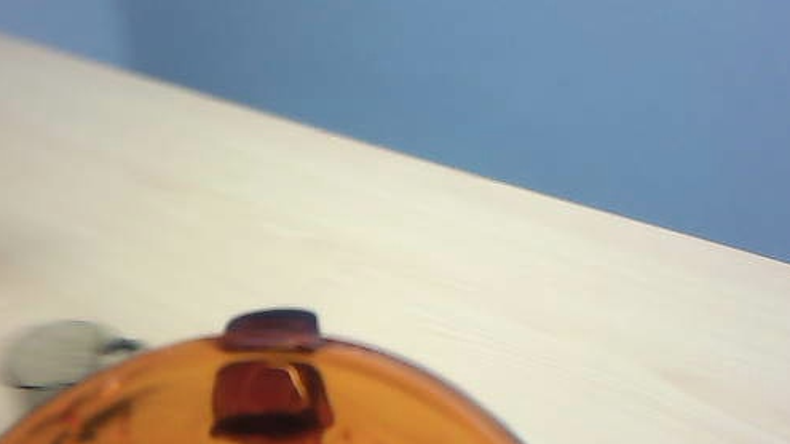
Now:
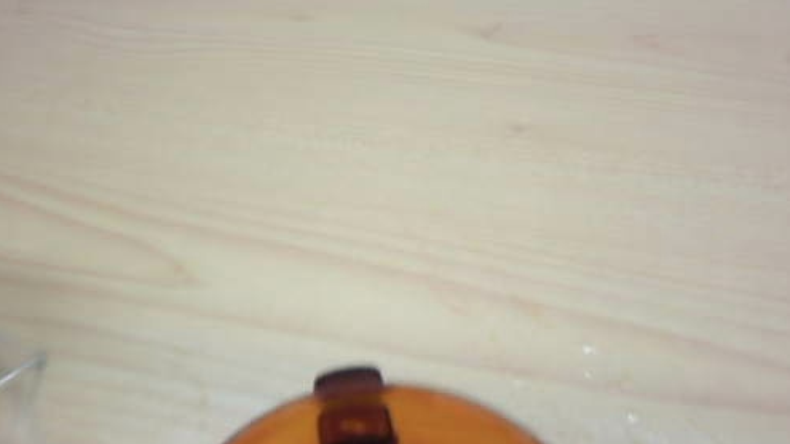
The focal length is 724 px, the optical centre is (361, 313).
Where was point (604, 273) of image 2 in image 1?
out of view
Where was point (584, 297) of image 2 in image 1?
out of view
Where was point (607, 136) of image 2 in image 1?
out of view
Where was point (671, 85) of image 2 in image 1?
out of view
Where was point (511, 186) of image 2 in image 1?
out of view
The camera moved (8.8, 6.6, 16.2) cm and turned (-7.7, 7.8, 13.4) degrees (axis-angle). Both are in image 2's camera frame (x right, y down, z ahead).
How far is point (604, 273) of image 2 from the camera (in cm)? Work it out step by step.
Match in image 1: out of view, so can't triangulate
Estimated depth ≈ 21.5 cm
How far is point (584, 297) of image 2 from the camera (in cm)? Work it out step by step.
Match in image 1: out of view, so can't triangulate
Estimated depth ≈ 20.9 cm
